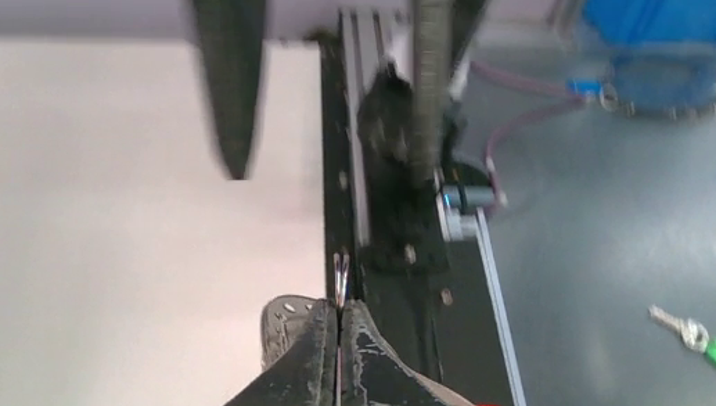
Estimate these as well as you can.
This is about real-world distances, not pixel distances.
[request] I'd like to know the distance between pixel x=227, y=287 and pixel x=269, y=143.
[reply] Roughly 18.8 centimetres
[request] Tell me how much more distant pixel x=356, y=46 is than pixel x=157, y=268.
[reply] Roughly 22.8 centimetres
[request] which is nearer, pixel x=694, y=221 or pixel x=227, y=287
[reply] Pixel x=227, y=287
